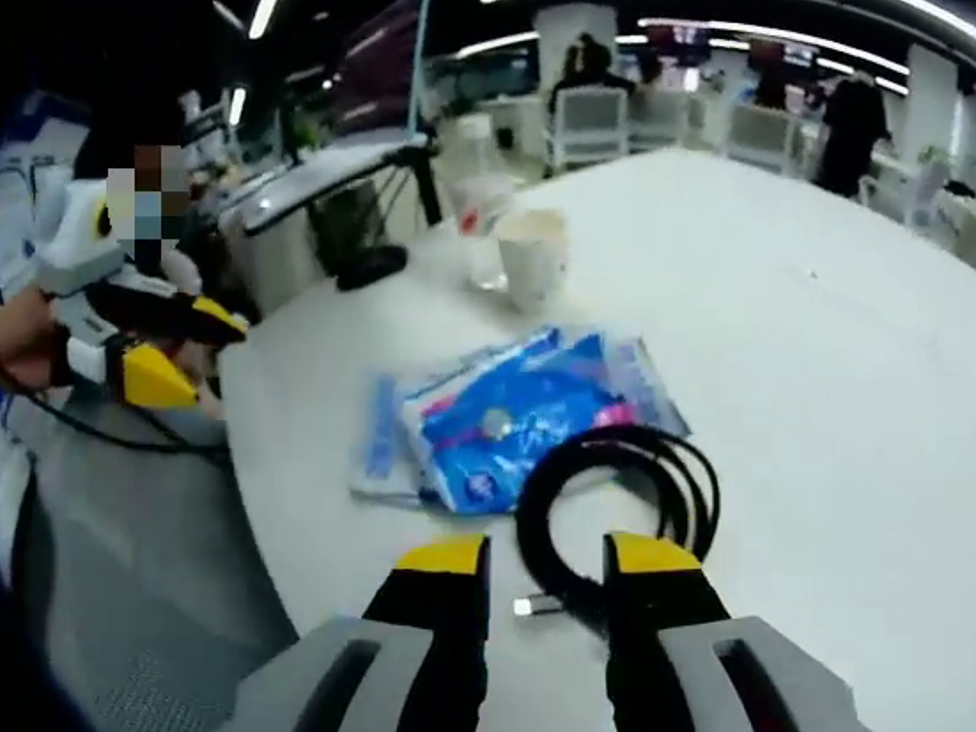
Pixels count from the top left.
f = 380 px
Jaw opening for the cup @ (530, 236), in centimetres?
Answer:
5.3 centimetres
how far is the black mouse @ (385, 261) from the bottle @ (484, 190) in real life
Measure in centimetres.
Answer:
18.5 centimetres
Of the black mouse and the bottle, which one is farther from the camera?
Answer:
The black mouse
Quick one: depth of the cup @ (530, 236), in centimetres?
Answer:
29.9 centimetres
